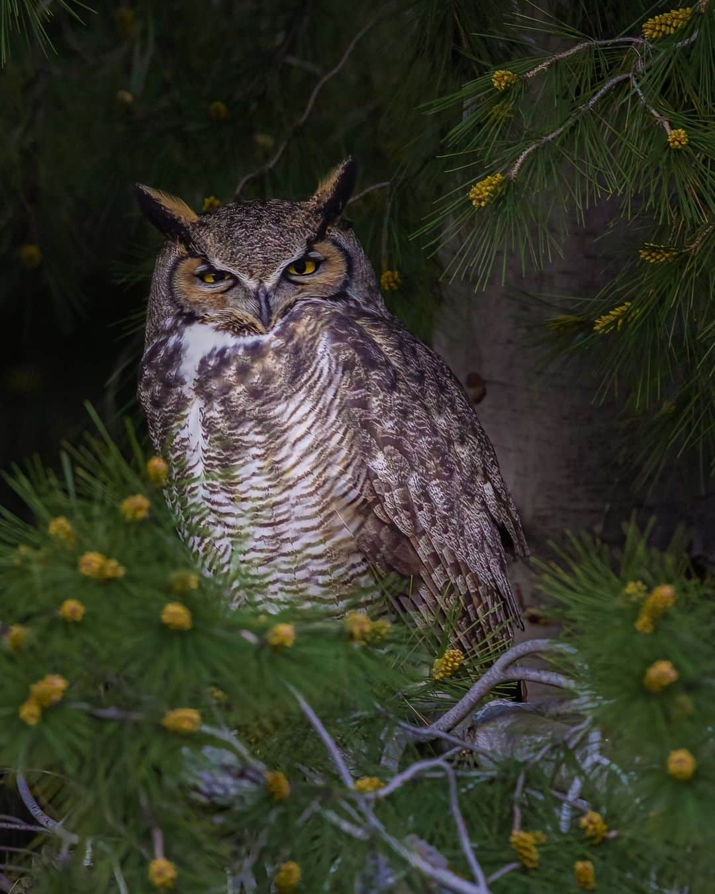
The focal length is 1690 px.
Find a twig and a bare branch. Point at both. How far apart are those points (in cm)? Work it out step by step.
Twig: pixel (305, 111), depth ≈ 179.4 cm
Bare branch: pixel (492, 681), depth ≈ 114.4 cm
Offset in the image plane ≈ 53.6 cm
Depth offset = 179.4 - 114.4 = 65.0 cm
Distance = √(offset in the image plane² + depth offset²) = √(53.6² + 65.0²) = 84.2 cm
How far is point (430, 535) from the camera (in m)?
1.568
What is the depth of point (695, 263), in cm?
143.6
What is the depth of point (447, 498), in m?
1.599
